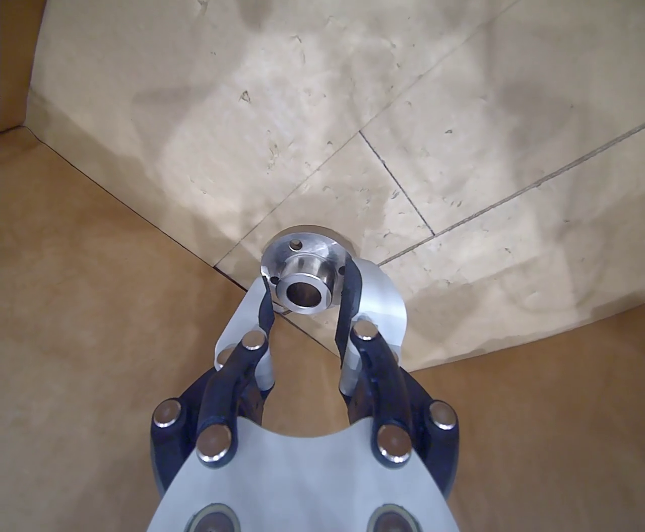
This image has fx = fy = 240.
- Compute the depth of the metal hub located at (297, 246) in camera coordinates. I need it in millimeters. Answer in a sentence.
- The camera's distance to the metal hub located at (297, 246) comes out to 125 mm.
- Compute the depth of pixel (265, 351) in camera coordinates. I need it in millimeters. Answer in a sentence.
- The camera's distance to pixel (265, 351) comes out to 82 mm.
- Compute the depth of pixel (139, 114) in camera coordinates. I need it in millimeters. Answer in a sentence.
- The camera's distance to pixel (139, 114) comes out to 100 mm.
